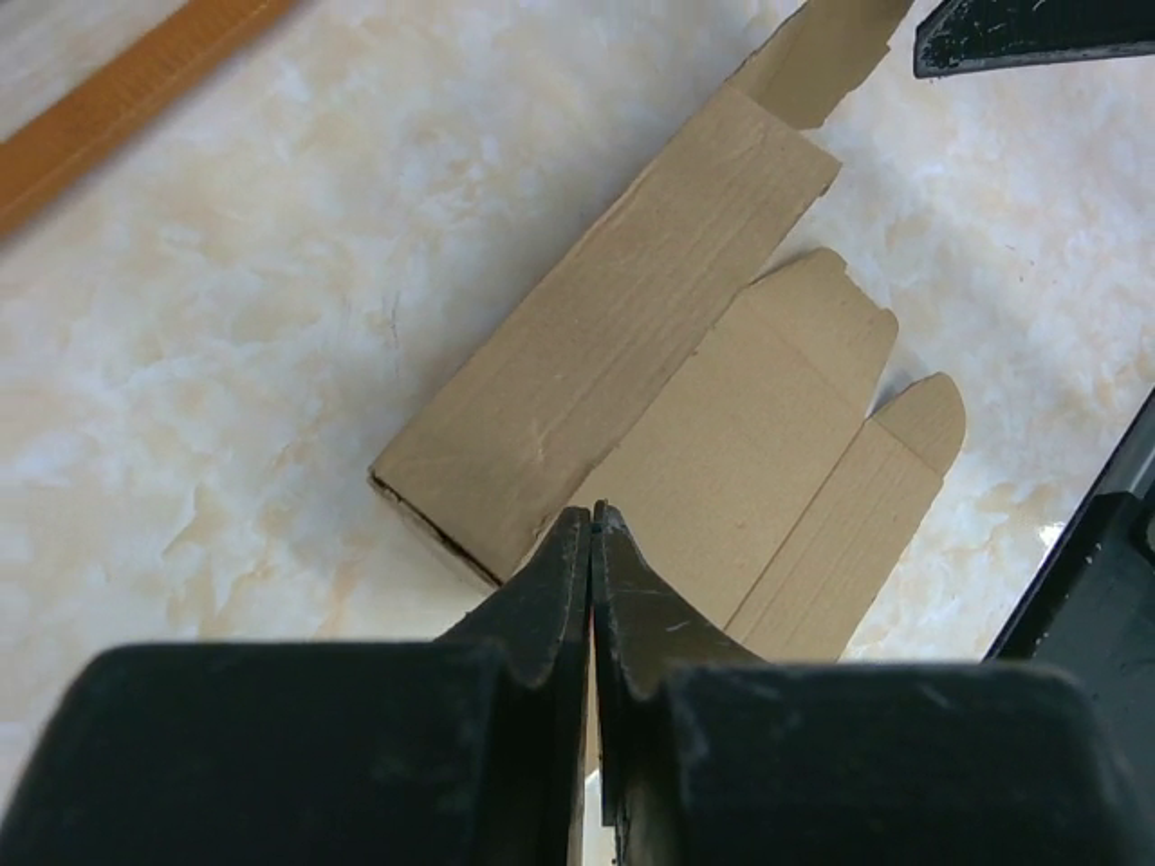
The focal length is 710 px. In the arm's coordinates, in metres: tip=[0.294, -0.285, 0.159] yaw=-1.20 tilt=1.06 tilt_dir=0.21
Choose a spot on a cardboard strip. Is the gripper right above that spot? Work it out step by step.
Cardboard strip: pixel (183, 49)
Where the gripper would land: (496, 539)
Gap right in the picture ≈ -0.123 m
Gap up in the picture ≈ 0.172 m
Picture right, in the arm's axes = (cos(yaw), sin(yaw)) = (cos(-1.20), sin(-1.20)) = (0.362, -0.932)
Picture up, in the arm's axes = (-sin(yaw), cos(yaw)) = (0.932, 0.362)
Move = gap right * picture right + gap up * picture up = -0.123 * (0.362, -0.932) + 0.172 * (0.932, 0.362) = (0.116, 0.177) m
New position = tip + move = (0.294, -0.285) + (0.116, 0.177) = (0.410, -0.108) m
Length of the move = sqrt(0.116^2 + 0.177^2) = 0.212 m
Lined up (within 0.02 m)? 0.212 >= 0.02, so no
